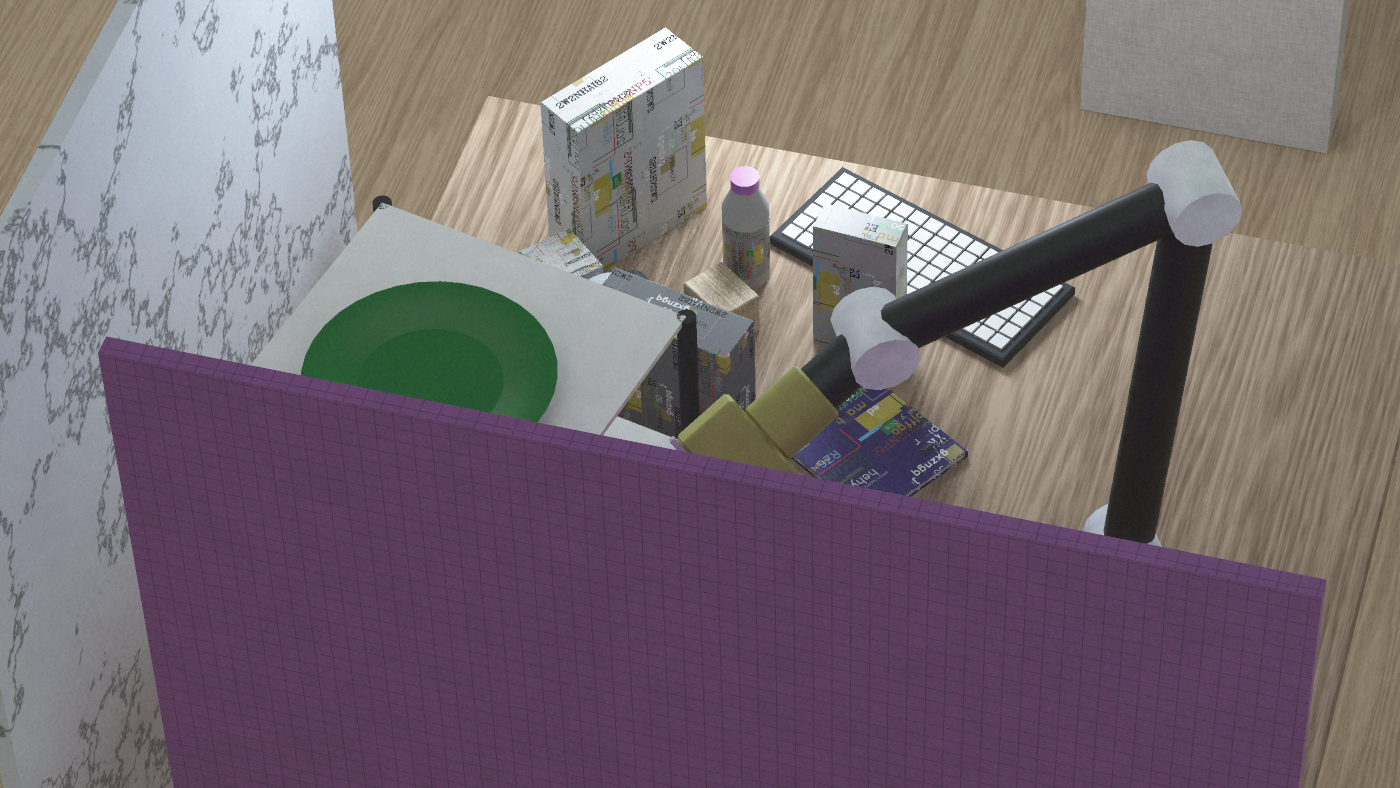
the plate seen at (440, 349) z-depth: 13.8 feet.
the plate seen at (440, 349) to the box seen at (627, 148) straight line: 1.8 feet.
distance from camera to the spot at (885, 553): 12.6 feet.
true distance the spot at (885, 553) to the bottle seen at (746, 228): 3.1 feet.
measured depth of the box seen at (627, 148): 15.4 feet.
the spot at (1203, 156) or the bottle seen at (746, 228) nearer camera: The spot at (1203, 156).
more remote of the spot at (682, 261) and the spot at (433, 573): The spot at (682, 261).
